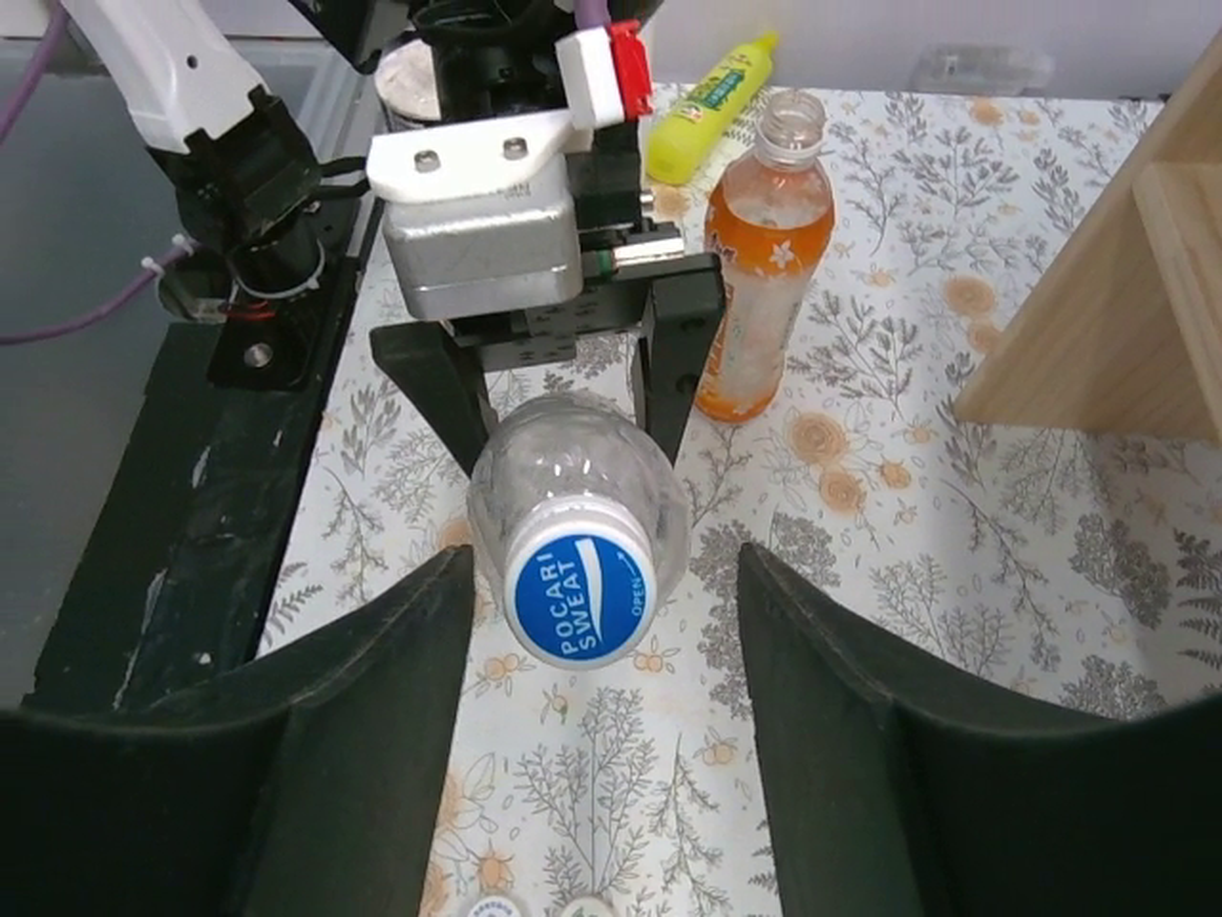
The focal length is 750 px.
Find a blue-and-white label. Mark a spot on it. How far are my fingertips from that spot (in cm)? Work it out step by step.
Where the fingertips would meet: at (604, 563), depth ≈ 14.9 cm
Blue-and-white label: at (579, 593), depth ≈ 14.1 cm
Forward = object depth - fingertip depth = 14.1 - 14.9 = -0.8 cm
Right of the fingertips ≈ -0.5 cm
Down from the fingertips ≈ 0.5 cm
Distance = sqrt(forward^2 + right^2 + down^2) = sqrt((-0.8)^2 + (-0.5)^2 + 0.5^2) = 1.1 cm
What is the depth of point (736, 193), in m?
0.358
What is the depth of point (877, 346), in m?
0.541
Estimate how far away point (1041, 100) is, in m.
0.677
